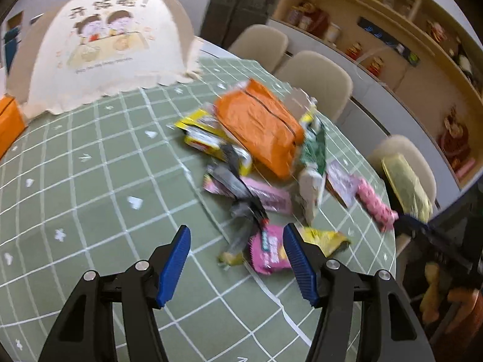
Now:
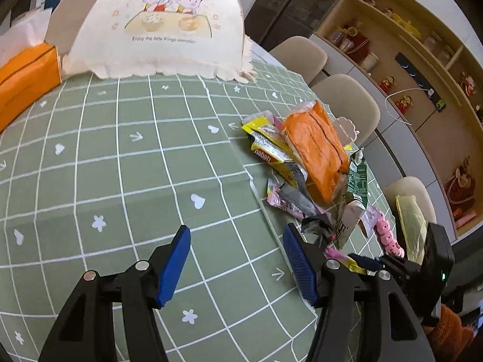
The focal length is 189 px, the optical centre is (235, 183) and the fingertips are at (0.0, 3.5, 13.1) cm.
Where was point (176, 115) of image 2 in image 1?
[119, 129]
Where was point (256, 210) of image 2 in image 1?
[194, 200]
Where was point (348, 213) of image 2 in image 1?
[303, 185]
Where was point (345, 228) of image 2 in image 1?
[307, 203]
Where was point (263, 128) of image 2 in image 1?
[200, 120]
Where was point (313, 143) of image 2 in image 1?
[252, 121]
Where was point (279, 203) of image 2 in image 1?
[219, 189]
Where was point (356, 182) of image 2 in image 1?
[313, 150]
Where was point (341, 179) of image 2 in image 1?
[297, 151]
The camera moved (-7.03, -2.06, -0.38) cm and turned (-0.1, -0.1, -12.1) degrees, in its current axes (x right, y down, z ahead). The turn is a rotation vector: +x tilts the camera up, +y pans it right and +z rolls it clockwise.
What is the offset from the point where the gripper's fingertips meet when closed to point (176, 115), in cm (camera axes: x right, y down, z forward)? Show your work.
Same point in image 1: (119, 129)
Lens distortion: too large to triangulate
Depth ≈ 22.9 cm
Right of the camera ≈ -7.7 cm
Down from the camera ≈ -8.9 cm
From the fingertips = (right, down, depth) − fingertips = (-7.7, -8.9, 22.9) − (0.0, 3.5, 13.1) = (-7.7, -12.4, 9.8) cm
Between the fingers? no
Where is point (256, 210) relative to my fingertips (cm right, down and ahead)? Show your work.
Same point in image 1: (194, 200)
Lens distortion: small
With the camera's turn undone = (194, 200) rotated by (0.1, 0.1, 12.1) degrees = (192, 191)
Parallax in x = 192 − 256 = -64 px
Pixels from centre = 192 − 235 = -43 px
Depth = (focal length × move right − pixels from centre × move ahead) ÷ parallax = (189 × (-7.03) − (-43) × (-0.38)) ÷ (-64) = (-1328.67 − 16.34) ÷ (-64) = -1345.01 ÷ (-64) = 21.0 cm
Right of the camera = (x − centre x) × depth ÷ focal length = (256 − 235) × 21.0 ÷ 189 = 2.3 cm
Down from the camera = (y − centre y) × depth ÷ focal length = (210 − 183) × 21.0 ÷ 189 = 3.0 cm
From the fingertips = (right, down, depth) − fingertips = (2.3, 3.0, 21.0) − (0.0, 3.5, 13.1) = (2.3, -0.5, 7.9) cm
Between the fingers? no
